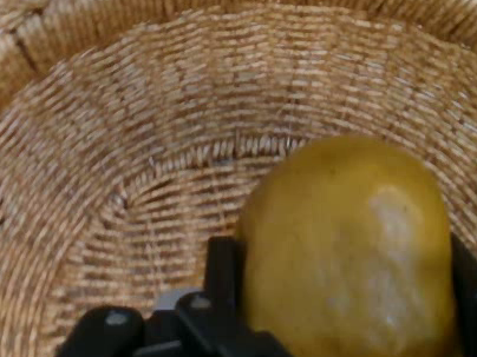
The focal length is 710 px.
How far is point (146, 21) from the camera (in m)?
0.247
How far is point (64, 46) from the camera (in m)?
0.242
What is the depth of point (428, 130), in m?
0.262
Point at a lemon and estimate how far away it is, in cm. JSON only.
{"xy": [346, 260], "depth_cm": 15.4}
